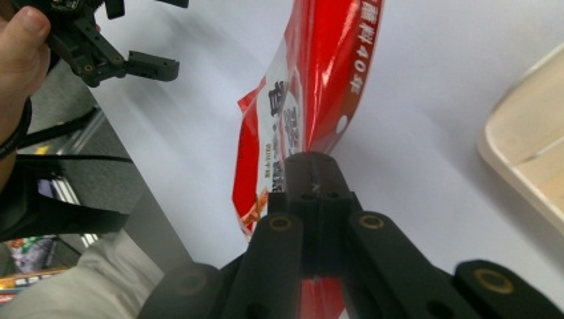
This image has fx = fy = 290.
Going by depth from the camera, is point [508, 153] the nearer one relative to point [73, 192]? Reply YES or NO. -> YES
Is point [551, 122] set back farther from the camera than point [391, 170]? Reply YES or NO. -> NO
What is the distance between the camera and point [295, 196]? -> About 8 centimetres from the camera.
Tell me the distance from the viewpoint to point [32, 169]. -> Its depth is about 41 centimetres.
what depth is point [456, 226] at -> Roughly 22 centimetres from the viewpoint.
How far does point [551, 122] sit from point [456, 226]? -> Best guess: 9 centimetres.
